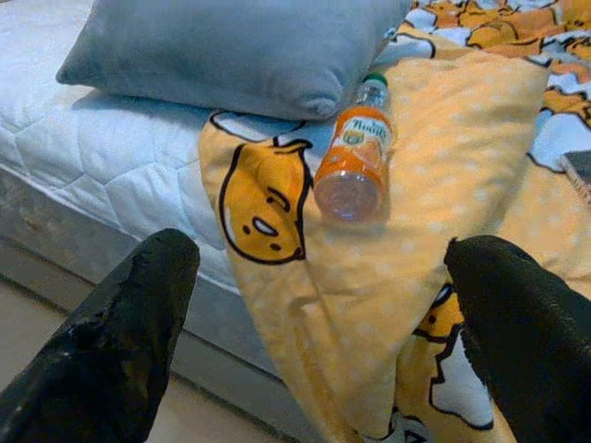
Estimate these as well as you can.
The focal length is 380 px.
point (x=429, y=164) or point (x=42, y=135) farther away: Point (x=42, y=135).
point (x=574, y=311) or point (x=132, y=171) farther away: Point (x=132, y=171).
point (x=342, y=134) or point (x=174, y=55) farther away: Point (x=174, y=55).
point (x=152, y=203) ↔ point (x=42, y=135) distance: 222 mm.
camera range to point (x=152, y=203): 462 mm.
Euclidean point (x=342, y=134)–point (x=132, y=171): 290 mm.
